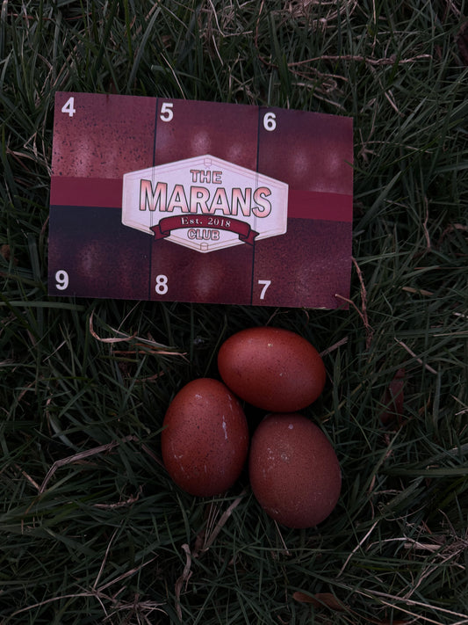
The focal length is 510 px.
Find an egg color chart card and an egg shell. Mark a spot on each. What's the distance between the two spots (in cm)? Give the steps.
Egg color chart card: at (198, 203), depth ≈ 26.0 cm
Egg shell: at (205, 438), depth ≈ 23.0 cm
Difference in the image plane ≈ 11.3 cm
Depth difference = 26.0 − 23.0 = 3.0 cm
Distance = √(difference in the image plane² + depth difference²) = √(11.3² + 3.0²) = 11.7 cm
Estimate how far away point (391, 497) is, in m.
0.260
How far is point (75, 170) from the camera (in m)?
0.259
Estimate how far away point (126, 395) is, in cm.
25.3
